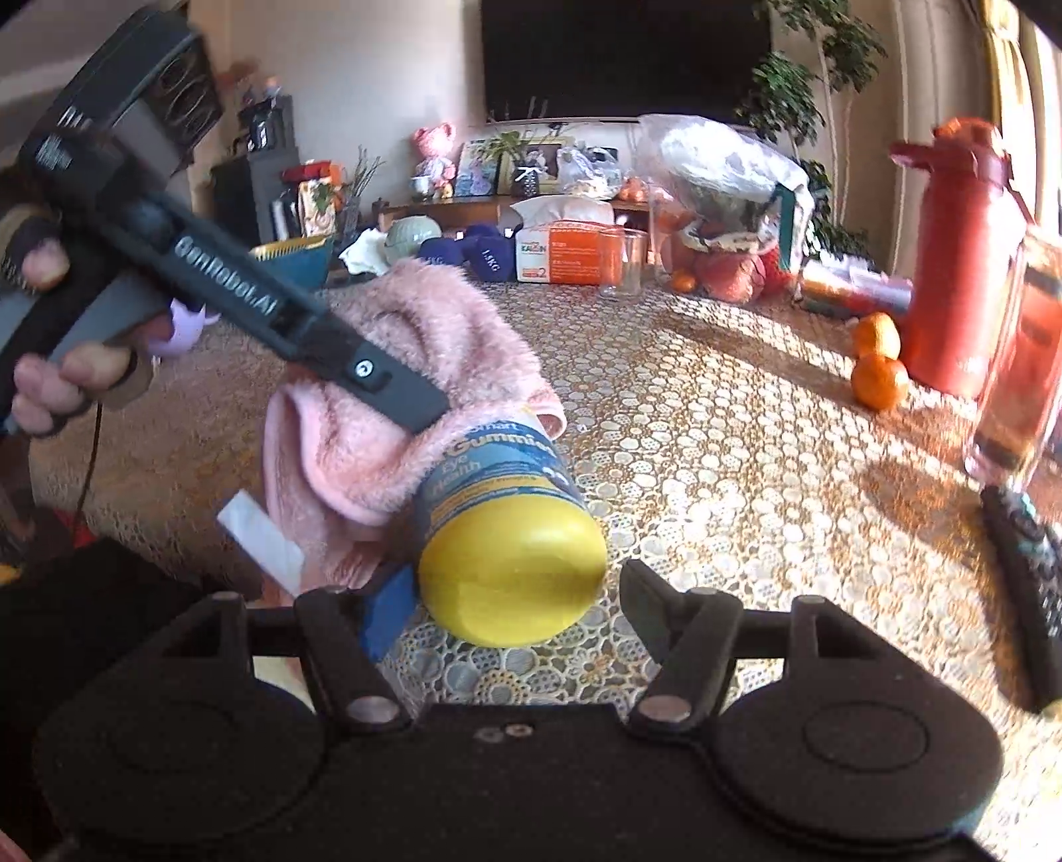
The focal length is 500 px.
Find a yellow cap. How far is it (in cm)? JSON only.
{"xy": [510, 577], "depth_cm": 11.7}
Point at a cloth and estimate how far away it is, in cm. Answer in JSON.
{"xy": [371, 438], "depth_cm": 16.7}
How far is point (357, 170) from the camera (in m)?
2.250
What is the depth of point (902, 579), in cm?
17.9
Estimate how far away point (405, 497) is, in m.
0.163
